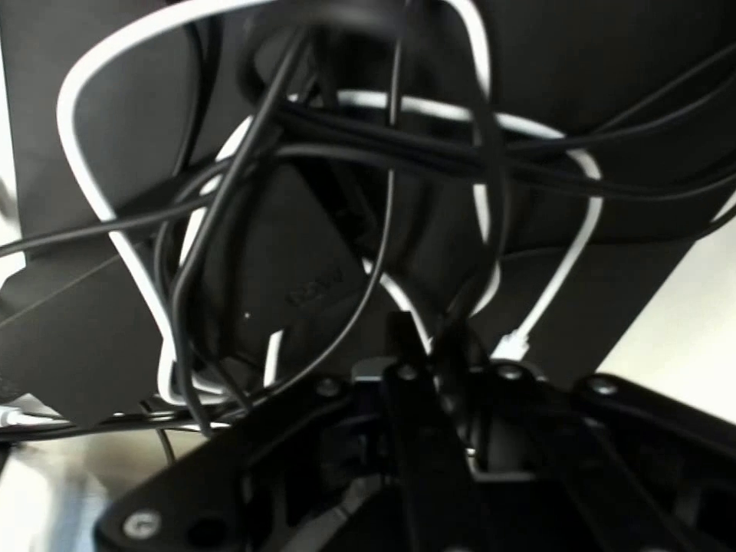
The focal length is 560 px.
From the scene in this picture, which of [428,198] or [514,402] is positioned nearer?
[514,402]

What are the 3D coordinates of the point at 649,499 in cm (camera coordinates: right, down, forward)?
(4.0, 3.2, 8.3)

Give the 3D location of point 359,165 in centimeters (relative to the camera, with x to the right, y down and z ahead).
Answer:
(-0.3, -3.3, 16.8)

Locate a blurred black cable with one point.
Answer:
[494, 176]

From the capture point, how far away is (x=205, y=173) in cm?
13.9

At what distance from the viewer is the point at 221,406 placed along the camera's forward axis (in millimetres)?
195

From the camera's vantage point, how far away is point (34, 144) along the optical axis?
0.166 m

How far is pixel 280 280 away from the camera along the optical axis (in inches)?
6.61

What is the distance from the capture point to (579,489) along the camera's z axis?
3.40 inches

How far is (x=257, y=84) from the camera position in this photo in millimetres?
158

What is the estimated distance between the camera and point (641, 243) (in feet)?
0.717

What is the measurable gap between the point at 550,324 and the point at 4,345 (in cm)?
20.3

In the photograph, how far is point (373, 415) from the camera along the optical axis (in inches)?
4.80

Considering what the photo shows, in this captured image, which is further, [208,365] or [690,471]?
[208,365]

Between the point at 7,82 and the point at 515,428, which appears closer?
the point at 515,428

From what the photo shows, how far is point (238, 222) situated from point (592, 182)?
11.0 centimetres

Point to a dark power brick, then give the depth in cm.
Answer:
(260, 268), 16.3 cm

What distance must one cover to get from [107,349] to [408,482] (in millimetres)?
123

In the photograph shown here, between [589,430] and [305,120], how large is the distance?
9.1cm
